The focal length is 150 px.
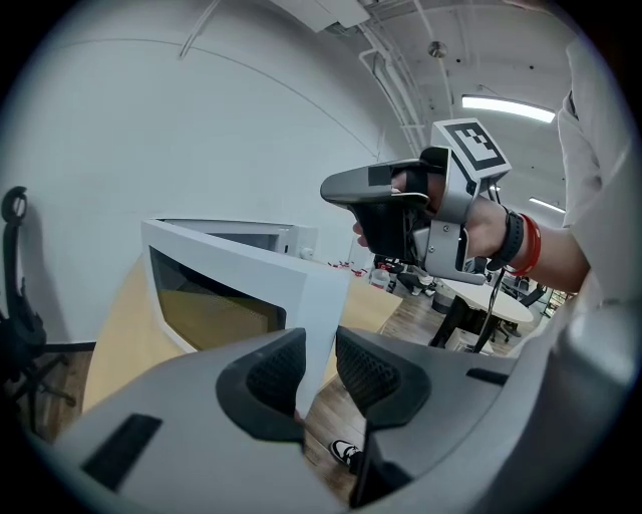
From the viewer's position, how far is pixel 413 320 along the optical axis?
1.85 m

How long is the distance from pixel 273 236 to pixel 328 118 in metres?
1.75

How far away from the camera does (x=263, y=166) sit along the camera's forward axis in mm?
1115

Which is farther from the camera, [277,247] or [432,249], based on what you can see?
[277,247]

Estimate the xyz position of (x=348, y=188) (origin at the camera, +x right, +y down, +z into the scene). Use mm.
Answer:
(26, -61, 137)

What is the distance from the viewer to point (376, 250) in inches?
6.69

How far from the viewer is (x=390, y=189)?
0.12 meters

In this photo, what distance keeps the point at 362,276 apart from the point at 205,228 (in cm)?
180.7

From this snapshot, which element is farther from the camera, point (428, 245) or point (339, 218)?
point (339, 218)

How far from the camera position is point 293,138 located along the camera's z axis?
120.7cm

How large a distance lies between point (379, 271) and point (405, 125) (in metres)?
2.58

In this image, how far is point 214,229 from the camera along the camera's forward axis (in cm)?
30.7

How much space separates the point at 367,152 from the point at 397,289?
257.5cm

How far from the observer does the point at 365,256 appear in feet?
7.84

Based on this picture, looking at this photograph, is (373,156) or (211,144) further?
(373,156)

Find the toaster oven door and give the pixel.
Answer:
(252,270)

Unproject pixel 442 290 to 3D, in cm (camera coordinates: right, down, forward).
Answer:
(208.5, 65.9, 215.2)

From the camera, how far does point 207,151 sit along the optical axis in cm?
78.0
